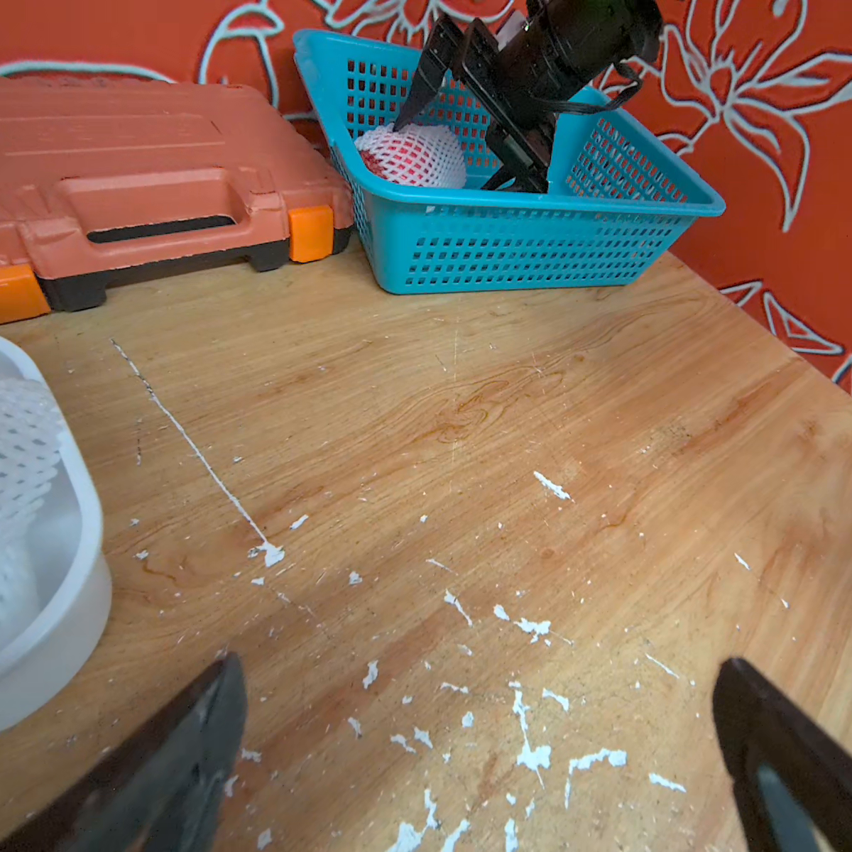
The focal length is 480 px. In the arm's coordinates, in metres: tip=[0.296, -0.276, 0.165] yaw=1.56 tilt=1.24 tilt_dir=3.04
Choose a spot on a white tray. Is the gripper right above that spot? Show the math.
White tray: at (23, 687)
Spot straight below the gripper: (392, 795)
Offset right in the image ~ -0.133 m
Offset up in the image ~ 0.020 m
Image right, in the arm's axes = (cos(yaw), sin(yaw)) = (cos(1.56), sin(1.56)) = (0.011, 1.000)
Image up, in the arm's axes = (-sin(yaw), cos(yaw)) = (-1.000, 0.011)
Move = offset right * image right + offset up * image up = -0.133 * (0.011, 1.000) + 0.020 * (-1.000, 0.011) = (-0.021, -0.133) m
New position = tip + move = (0.296, -0.276) + (-0.021, -0.133) = (0.275, -0.409) m
Distance to move = sqrt((-0.021)**2 + (-0.133)**2) = 0.135 m
Lined up (within 0.02 m)? 0.135 >= 0.02, so no
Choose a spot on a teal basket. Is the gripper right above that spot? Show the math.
Teal basket: at (449, 241)
Spot straight below the gripper: (392, 795)
Offset right in the image ~ -0.006 m (measured in the arm's xy plane; from this camera angle, the point appears right of the landing spot)
Offset up in the image ~ 0.306 m
Image right, in the arm's axes = (cos(yaw), sin(yaw)) = (cos(1.56), sin(1.56)) = (0.011, 1.000)
Image up, in the arm's axes = (-sin(yaw), cos(yaw)) = (-1.000, 0.011)
Move = offset right * image right + offset up * image up = -0.006 * (0.011, 1.000) + 0.306 * (-1.000, 0.011) = (-0.306, -0.003) m
New position = tip + move = (0.296, -0.276) + (-0.306, -0.003) = (-0.010, -0.279) m
Distance to move = sqrt((-0.306)**2 + (-0.003)**2) = 0.306 m
Lined up (within 0.02 m)? 0.306 >= 0.02, so no
